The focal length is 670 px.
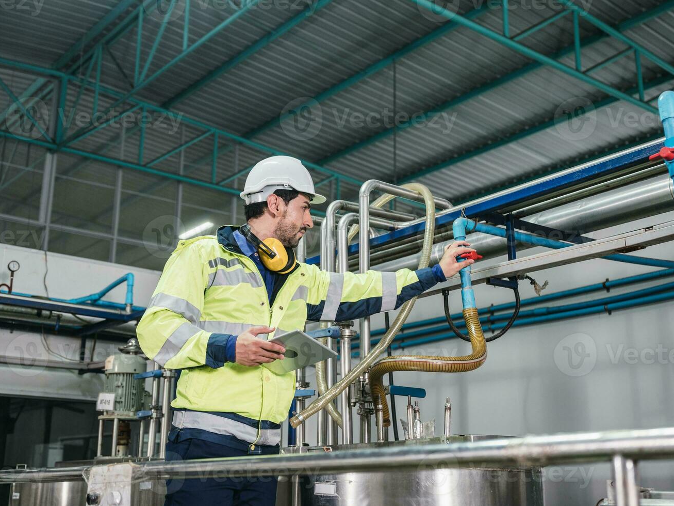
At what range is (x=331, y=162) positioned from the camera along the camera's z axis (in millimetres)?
11391

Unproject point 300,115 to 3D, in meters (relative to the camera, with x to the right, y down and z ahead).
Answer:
(-0.54, -2.05, 10.02)

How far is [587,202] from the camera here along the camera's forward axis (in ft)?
12.2

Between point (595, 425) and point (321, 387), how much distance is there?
264 cm

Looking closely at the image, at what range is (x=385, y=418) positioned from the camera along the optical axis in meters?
3.62

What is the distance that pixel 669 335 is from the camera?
4979mm

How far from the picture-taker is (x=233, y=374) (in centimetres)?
228

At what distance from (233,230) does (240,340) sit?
63 centimetres

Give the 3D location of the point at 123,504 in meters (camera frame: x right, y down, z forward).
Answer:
(-0.58, 0.68, 1.81)

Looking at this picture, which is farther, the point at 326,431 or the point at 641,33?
the point at 641,33

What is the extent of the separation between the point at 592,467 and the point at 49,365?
549cm

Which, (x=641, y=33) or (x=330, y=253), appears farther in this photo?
(x=641, y=33)

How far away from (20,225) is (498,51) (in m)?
6.52

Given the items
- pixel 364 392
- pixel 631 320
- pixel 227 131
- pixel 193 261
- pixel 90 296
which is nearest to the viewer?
pixel 193 261

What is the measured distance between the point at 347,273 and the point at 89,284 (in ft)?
20.1

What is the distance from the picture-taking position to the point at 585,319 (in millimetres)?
5518

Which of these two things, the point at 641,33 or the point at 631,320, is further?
the point at 641,33

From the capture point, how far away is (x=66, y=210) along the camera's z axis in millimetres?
9495

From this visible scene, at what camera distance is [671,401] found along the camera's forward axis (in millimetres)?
4830

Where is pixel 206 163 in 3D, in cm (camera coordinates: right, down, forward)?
(-221, -151, 1126)

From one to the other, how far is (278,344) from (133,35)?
302 inches

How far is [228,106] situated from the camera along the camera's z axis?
10.0 meters

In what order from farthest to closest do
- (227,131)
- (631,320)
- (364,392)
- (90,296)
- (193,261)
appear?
(227,131) → (90,296) → (631,320) → (364,392) → (193,261)
